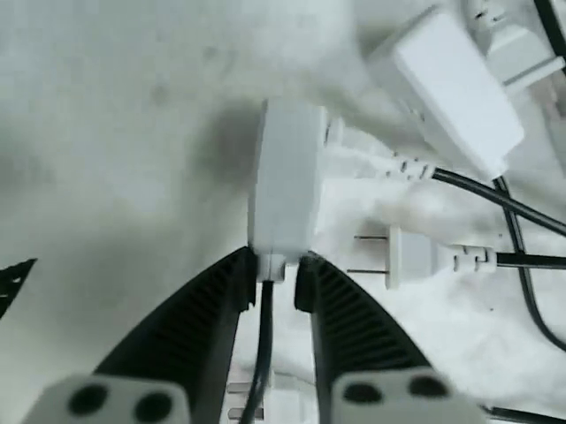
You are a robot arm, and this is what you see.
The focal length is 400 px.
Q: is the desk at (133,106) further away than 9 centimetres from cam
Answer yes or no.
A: yes
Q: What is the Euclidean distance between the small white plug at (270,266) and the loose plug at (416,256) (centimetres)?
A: 5 centimetres
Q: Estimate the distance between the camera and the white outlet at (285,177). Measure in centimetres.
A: 13 centimetres
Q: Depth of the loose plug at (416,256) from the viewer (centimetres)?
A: 14 centimetres
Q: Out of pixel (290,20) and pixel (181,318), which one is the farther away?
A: pixel (290,20)
